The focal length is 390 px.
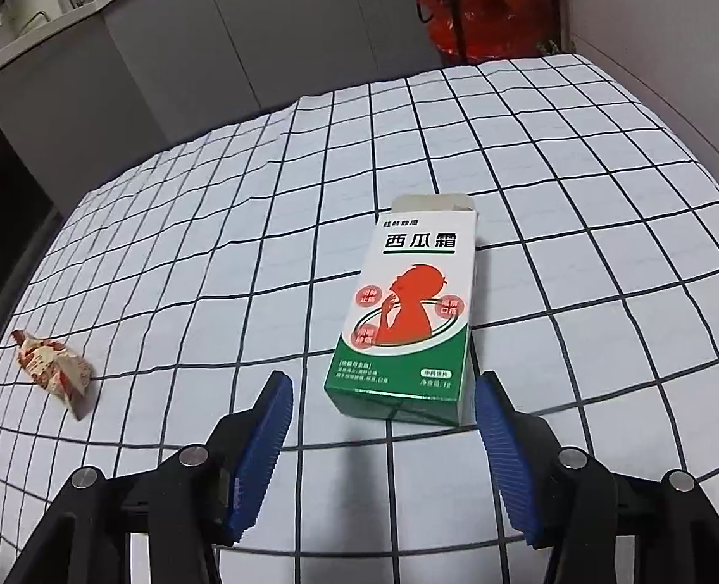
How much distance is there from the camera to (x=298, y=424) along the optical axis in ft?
0.539

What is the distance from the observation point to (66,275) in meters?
0.327

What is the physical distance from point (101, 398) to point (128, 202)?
9.93 inches

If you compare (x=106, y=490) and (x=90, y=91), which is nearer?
(x=106, y=490)

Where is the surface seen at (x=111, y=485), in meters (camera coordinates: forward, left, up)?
(0.066, 0.056, -0.043)

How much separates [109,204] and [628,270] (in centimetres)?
50.4

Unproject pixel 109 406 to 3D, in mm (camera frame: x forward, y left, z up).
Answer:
(200, 157, -71)

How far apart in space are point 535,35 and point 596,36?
12.9cm

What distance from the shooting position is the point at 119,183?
0.424m

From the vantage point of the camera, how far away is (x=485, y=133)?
263 mm

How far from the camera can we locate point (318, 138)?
32.2 centimetres

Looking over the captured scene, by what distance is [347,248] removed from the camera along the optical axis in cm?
22.4

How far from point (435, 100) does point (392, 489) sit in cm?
31.0

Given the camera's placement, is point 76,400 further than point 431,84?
No

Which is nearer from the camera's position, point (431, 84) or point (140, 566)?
point (140, 566)

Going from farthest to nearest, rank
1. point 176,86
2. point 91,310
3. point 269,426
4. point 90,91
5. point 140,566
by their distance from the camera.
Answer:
point 176,86
point 90,91
point 91,310
point 140,566
point 269,426

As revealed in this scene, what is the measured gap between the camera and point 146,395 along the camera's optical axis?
0.196m

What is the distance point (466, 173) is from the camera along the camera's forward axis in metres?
0.239

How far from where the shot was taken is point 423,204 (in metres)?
0.192

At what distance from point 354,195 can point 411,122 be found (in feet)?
0.325

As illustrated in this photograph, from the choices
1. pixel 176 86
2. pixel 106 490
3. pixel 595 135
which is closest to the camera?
pixel 106 490

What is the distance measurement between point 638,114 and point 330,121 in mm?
278

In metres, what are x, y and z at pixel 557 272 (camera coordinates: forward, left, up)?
(0.174, -0.097, 0.010)
